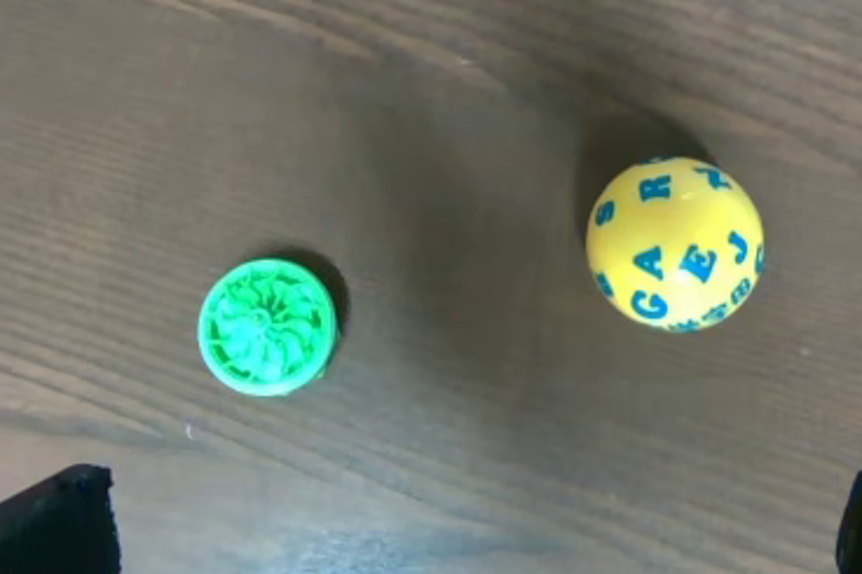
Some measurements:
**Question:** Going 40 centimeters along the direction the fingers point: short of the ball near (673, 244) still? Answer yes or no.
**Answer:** No

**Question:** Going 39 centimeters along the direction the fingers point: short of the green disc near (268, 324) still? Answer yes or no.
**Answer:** No

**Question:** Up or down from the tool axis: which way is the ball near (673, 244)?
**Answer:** Down

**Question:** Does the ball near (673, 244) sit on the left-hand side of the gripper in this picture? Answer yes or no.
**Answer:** No

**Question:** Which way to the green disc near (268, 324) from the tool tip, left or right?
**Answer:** Left

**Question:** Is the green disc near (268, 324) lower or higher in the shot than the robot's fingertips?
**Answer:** Higher

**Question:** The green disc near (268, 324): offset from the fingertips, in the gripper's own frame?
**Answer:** Left by 7.5 centimeters / down by 8.3 centimeters / forward by 17.4 centimeters

